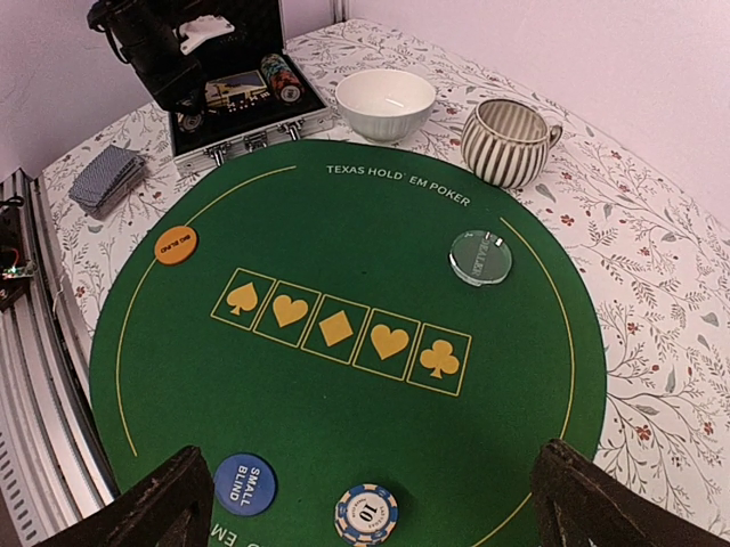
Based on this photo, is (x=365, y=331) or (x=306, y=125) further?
(x=306, y=125)

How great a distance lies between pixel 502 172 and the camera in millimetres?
384

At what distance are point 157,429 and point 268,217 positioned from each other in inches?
9.16

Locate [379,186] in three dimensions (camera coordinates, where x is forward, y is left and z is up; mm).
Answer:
(418, -13, 93)

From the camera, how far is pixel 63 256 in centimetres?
36.8

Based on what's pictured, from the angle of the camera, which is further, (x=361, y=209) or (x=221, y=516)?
(x=361, y=209)

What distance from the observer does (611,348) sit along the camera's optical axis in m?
0.311

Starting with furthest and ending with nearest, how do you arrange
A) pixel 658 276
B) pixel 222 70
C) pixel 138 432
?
pixel 222 70
pixel 658 276
pixel 138 432

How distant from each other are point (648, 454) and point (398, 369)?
241 millimetres

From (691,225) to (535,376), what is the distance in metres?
0.356

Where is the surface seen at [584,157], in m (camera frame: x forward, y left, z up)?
(0.464, -0.300, 0.157)

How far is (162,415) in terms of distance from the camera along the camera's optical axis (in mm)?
276

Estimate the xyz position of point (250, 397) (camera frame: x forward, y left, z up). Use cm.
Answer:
(28.9, 9.3, -10.0)

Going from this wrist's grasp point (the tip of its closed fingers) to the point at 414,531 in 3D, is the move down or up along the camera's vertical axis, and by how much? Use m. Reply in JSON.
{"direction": "down", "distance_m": 0.133}

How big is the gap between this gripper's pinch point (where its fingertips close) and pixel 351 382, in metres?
0.208

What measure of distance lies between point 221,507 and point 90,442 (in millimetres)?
141

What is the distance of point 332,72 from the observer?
57.6 cm

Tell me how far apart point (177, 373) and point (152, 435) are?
0.194 ft

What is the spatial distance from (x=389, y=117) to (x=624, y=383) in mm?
354

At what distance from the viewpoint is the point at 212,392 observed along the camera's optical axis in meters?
0.290

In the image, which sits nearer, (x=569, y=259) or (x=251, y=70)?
(x=569, y=259)

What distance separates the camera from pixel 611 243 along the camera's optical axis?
380 mm

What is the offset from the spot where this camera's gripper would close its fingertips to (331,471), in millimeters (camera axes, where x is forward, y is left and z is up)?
(165, 27, -94)

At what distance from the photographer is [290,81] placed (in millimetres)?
483

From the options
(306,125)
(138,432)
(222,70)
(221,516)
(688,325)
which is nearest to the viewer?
(221,516)

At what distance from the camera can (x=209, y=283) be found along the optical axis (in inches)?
13.70

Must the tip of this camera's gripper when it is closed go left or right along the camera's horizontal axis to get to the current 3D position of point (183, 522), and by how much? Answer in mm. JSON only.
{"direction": "left", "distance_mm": 49}
